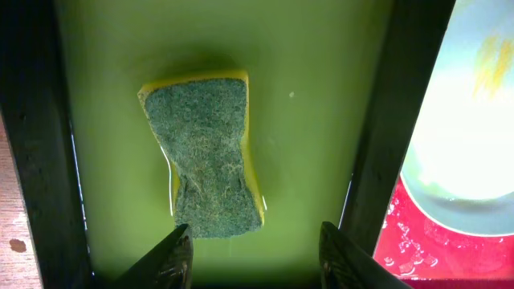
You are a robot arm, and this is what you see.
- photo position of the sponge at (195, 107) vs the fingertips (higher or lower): higher
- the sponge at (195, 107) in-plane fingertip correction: left 3 centimetres / up 3 centimetres
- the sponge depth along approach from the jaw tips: 5 centimetres
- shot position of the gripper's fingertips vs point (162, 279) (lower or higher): higher
